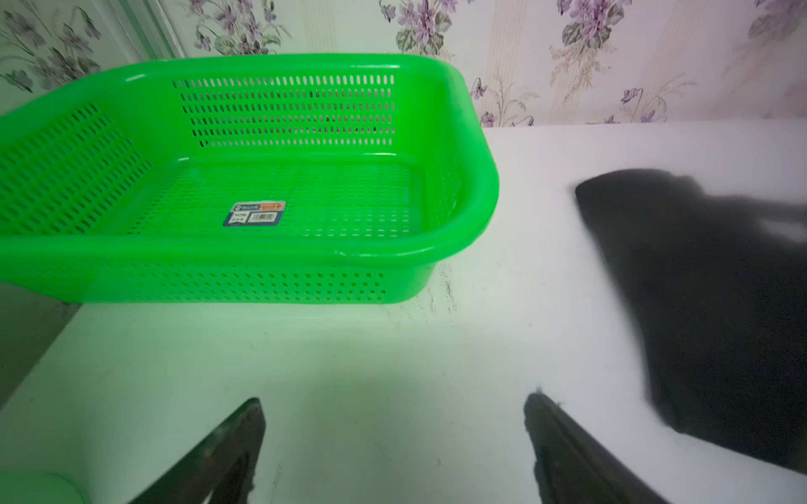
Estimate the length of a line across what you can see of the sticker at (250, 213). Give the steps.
Actual span ≈ 5.6 cm
Opposite edges: (228, 214), (283, 213)
Span in the image = sqrt((283 - 228)^2 + (214 - 213)^2) = 55 px
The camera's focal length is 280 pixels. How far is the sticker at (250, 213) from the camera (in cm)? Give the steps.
Distance from the camera = focal length * actual span / span in the image = 280 * 5.6 / 55 = 28.5 cm
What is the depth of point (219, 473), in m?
0.070
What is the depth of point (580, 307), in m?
0.212
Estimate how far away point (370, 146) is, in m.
0.336
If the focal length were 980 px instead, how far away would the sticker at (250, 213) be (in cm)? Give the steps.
Distance from the camera = focal length * actual span / span in the image = 980 * 5.6 / 55 = 99.8 cm
